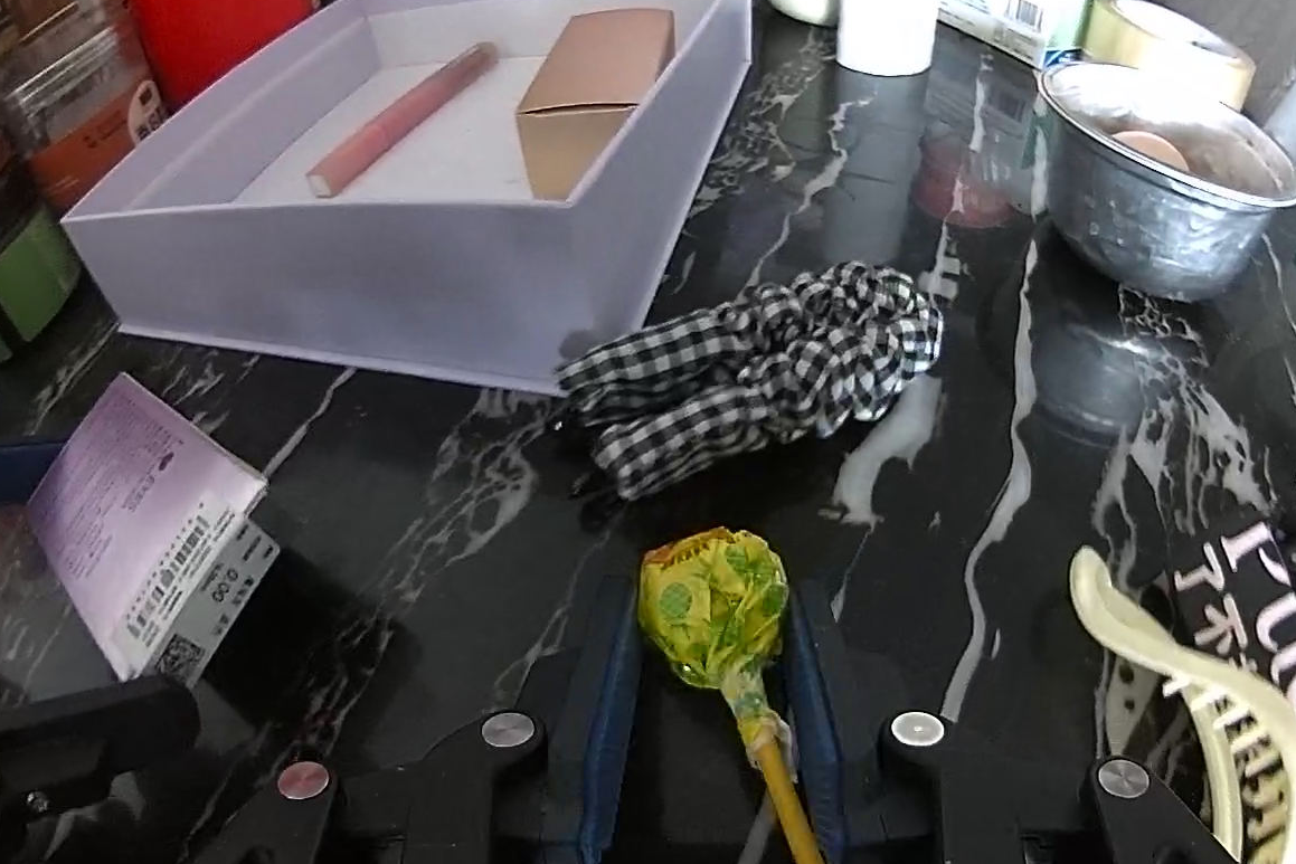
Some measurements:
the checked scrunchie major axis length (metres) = 0.095
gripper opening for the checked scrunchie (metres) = 0.035
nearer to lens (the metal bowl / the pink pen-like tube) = metal bowl
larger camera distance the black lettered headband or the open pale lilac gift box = open pale lilac gift box
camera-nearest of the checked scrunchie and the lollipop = lollipop
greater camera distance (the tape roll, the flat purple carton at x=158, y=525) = tape roll
